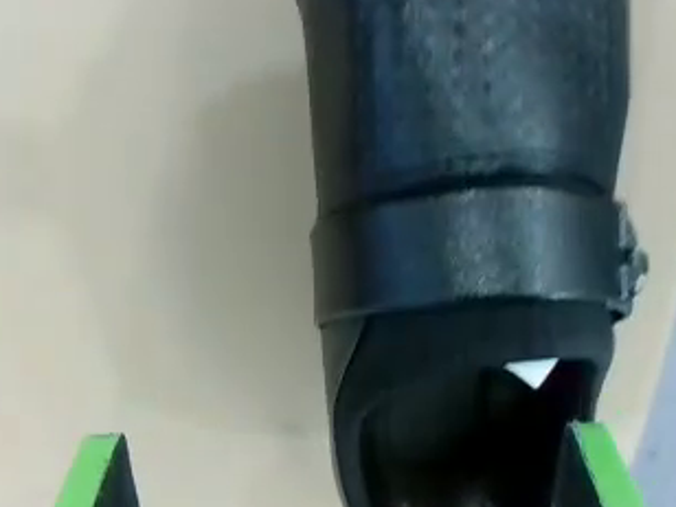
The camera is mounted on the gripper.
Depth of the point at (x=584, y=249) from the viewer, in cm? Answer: around 15.3 cm
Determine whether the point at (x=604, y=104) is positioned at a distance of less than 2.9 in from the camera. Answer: no
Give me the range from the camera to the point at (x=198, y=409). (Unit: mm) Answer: around 288 mm
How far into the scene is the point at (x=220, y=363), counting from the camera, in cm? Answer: around 27.6 cm
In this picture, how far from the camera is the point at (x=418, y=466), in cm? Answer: around 22.6 cm
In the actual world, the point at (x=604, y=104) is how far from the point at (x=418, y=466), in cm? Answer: around 11.7 cm
